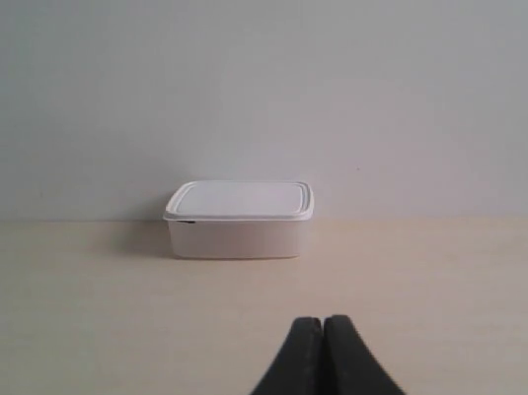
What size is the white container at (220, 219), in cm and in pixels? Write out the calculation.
Actual size ~ 17.7 cm
Edge pixels: (165, 219), (310, 219)
Size in pixels = 310 - 165 = 145 px
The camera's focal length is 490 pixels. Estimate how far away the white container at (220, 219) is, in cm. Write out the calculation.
Distance = focal length * actual size / size in pixels = 490 * 17.7 / 145 = 59.8 cm
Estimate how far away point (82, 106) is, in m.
0.662
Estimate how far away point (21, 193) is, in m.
0.715
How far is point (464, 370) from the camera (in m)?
0.432
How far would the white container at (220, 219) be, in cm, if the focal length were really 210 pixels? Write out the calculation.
Distance = focal length * actual size / size in pixels = 210 * 17.7 / 145 = 25.6 cm
